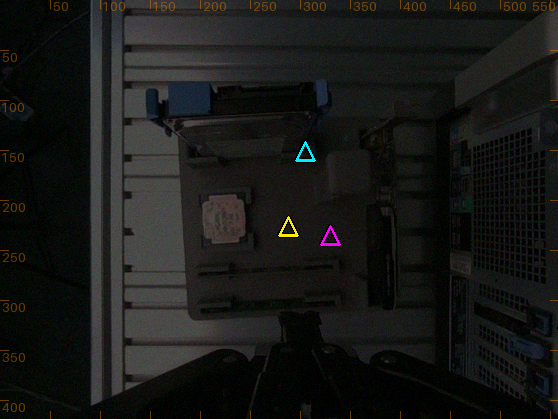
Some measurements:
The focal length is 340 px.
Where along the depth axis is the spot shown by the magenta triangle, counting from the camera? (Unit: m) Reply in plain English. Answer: I'd say 0.363 m.
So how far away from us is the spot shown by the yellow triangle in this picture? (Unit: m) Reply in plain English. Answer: Roughly 0.363 m.
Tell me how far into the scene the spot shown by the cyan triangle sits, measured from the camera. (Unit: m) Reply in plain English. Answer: Around 0.328 m.
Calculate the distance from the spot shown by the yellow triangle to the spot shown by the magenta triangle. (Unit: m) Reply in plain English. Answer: About 0.045 m, straight-line.
